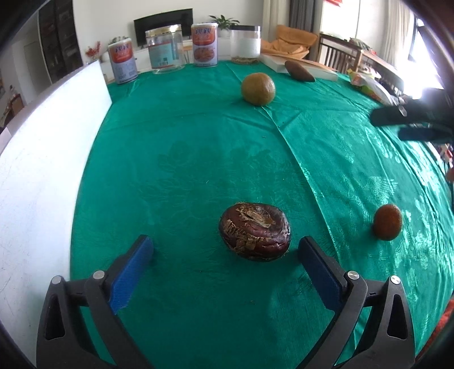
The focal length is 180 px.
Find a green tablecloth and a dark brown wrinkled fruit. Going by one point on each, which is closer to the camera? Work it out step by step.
Green tablecloth: at (198, 141), depth ≈ 17.6 cm
Dark brown wrinkled fruit: at (255, 230), depth ≈ 9.0 cm
Depths: 9.0 < 17.6
Closer to the camera: dark brown wrinkled fruit
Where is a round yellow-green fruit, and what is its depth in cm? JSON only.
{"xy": [257, 89], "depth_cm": 20.2}
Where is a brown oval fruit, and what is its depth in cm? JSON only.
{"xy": [298, 71], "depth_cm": 30.3}
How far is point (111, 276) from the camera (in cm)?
6.4
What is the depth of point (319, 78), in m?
0.356
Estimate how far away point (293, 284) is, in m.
0.095
